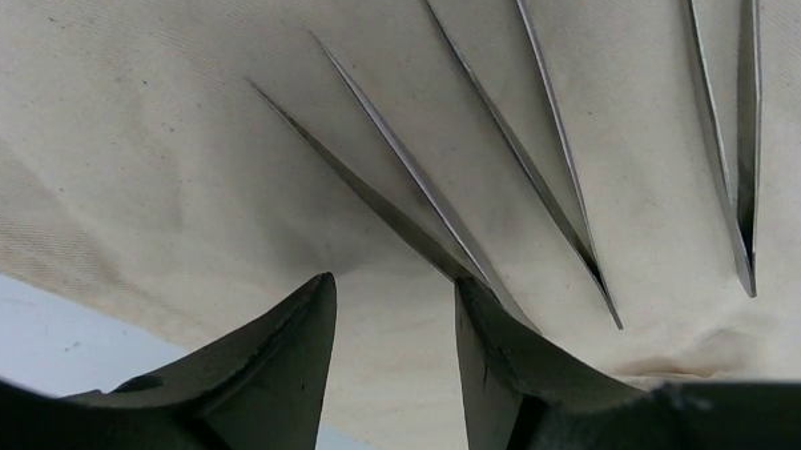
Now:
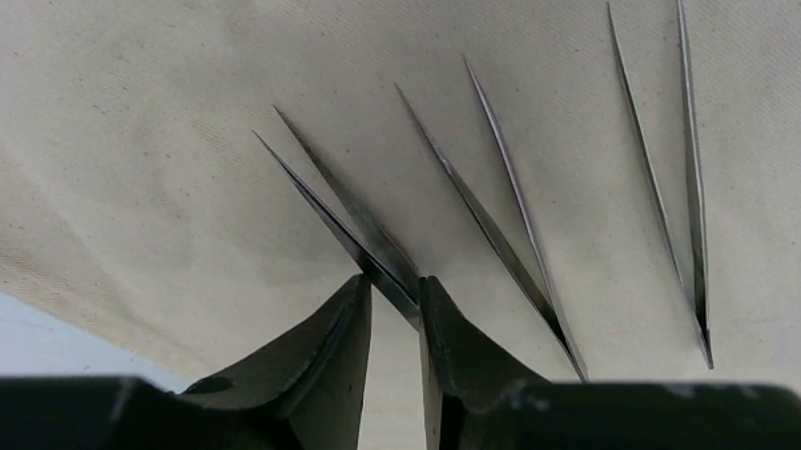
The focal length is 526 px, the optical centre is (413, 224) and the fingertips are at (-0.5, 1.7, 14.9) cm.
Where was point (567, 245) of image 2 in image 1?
[602, 165]
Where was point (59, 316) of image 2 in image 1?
[37, 284]
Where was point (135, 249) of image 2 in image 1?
[116, 201]
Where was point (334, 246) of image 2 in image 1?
[341, 186]
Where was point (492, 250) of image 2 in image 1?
[523, 176]
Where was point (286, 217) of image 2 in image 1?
[286, 153]
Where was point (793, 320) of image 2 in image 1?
out of view
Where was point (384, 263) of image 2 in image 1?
[399, 206]
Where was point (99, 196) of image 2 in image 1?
[68, 137]
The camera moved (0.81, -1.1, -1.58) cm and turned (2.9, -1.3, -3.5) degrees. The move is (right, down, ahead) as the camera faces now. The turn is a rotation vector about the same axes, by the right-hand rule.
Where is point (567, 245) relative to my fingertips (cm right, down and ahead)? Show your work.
Same point in image 1: (602, 165)
Lens distortion: small
Without the rotation = (602, 165) rotated by (-2.9, 1.3, 3.5) degrees = (617, 203)
Parallax in x = 617 − 567 = 50 px
Pixels from centre = 617 − 413 = 204 px
Depth = (focal length × move right − pixels from centre × move ahead) ÷ parallax = (526 × 0.81 − 204 × (-1.58)) ÷ 50 = (426.06 − (-322.32)) ÷ 50 = 748.38 ÷ 50 = 15.0 cm
Right of the camera = (x − centre x) × depth ÷ focal length = (567 − 413) × 15.0 ÷ 526 = 4.4 cm
Down from the camera = (y − centre y) × depth ÷ focal length = (245 − 224) × 15.0 ÷ 526 = 0.6 cm
Offset = (right, down, depth) − fingertips = (4.4, 0.6, 15.0) − (-0.5, 1.7, 14.9) = (4.9, -1.1, 0.1) cm
Would closing now pinch that exact spot? maybe
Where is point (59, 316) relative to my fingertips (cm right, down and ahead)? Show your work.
Same point in image 1: (37, 284)
Lens distortion: small
Without the rotation = (37, 284) rotated by (-2.9, 1.3, 3.5) degrees = (49, 287)
Parallax in y = 287 − 316 = -29 px
Pixels from centre = 287 − 224 = 63 px
Depth = (focal length × move down − pixels from centre × move ahead) ÷ parallax = (526 × (-1.1) − 63 × (-1.58)) ÷ (-29) = (-578.6 − (-99.54)) ÷ (-29) = -479.06 ÷ (-29) = 16.5 cm
Right of the camera ≈ -11.3 cm
Down from the camera ≈ 2.9 cm
Offset = (right, down, depth) − fingertips = (-11.3, 2.9, 16.5) − (-0.5, 1.7, 14.9) = (-10.8, 1.2, 1.6) cm
Would closing now pinch that exact spot? no
